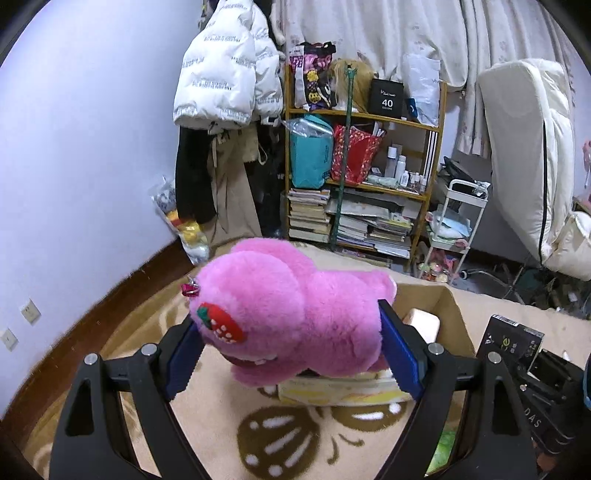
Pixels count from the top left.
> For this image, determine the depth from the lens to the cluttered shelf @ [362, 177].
97.8cm
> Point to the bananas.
no bananas visible
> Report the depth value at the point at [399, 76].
74.8cm
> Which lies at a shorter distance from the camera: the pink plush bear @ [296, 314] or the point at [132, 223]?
the pink plush bear @ [296, 314]
